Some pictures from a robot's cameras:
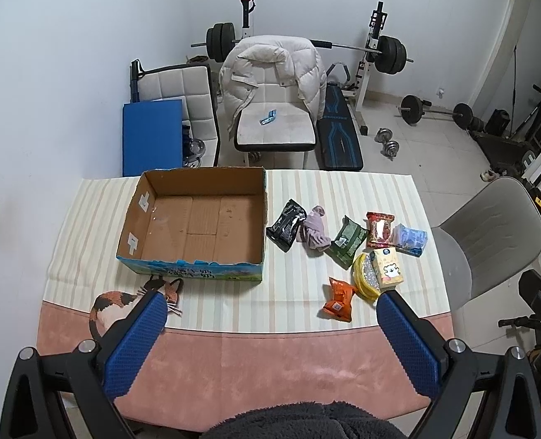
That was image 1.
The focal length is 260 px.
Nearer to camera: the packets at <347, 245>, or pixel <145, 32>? the packets at <347, 245>
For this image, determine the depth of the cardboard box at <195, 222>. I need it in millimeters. 662 mm
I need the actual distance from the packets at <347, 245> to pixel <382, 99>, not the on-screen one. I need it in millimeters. 2303 mm
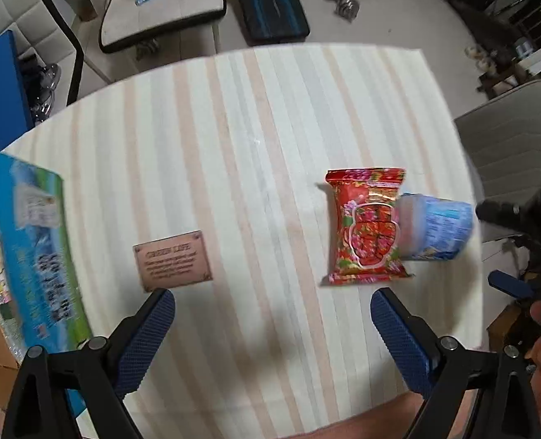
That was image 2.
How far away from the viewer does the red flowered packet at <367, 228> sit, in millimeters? 219 mm
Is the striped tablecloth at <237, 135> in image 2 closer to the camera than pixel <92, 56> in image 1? yes
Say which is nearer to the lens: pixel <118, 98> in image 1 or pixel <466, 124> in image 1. pixel <118, 98> in image 1
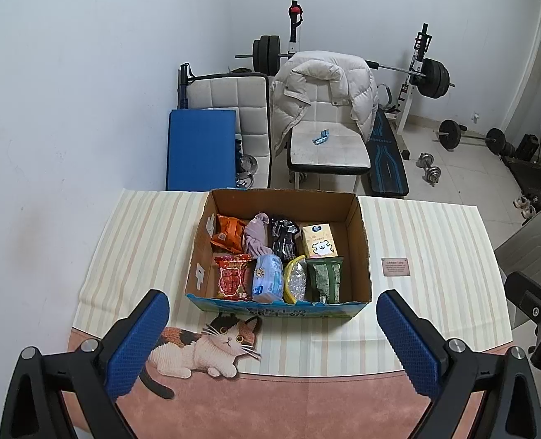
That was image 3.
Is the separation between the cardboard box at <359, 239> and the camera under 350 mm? no
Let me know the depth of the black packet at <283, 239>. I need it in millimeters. 586 mm
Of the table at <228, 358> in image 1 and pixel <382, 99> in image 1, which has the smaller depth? the table at <228, 358> in image 1
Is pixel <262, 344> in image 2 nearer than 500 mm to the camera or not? yes
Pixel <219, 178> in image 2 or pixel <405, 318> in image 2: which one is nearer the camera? pixel <405, 318> in image 2
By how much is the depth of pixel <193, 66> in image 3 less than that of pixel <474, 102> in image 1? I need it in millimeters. 899 mm
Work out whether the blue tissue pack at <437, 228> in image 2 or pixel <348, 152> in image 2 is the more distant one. pixel <348, 152> in image 2
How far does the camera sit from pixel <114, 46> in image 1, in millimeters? 762 mm
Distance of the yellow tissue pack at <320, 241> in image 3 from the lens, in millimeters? 547 mm
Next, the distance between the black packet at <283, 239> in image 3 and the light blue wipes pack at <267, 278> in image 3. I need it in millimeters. 118 mm
